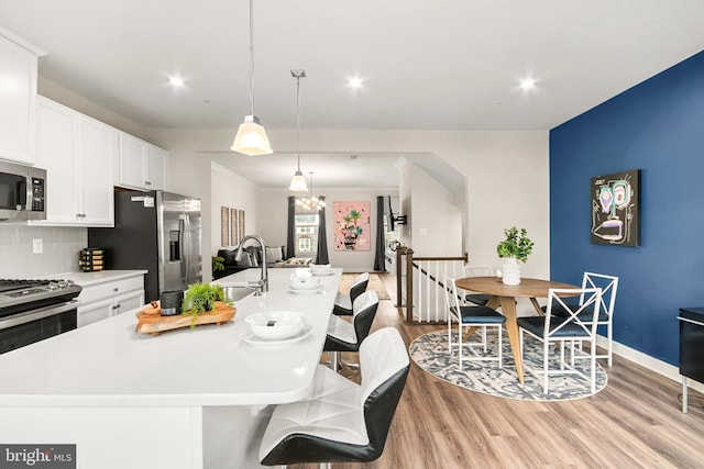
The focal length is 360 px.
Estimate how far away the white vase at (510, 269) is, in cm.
352.3
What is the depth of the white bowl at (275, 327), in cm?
136.8
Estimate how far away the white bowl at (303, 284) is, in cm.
240.4
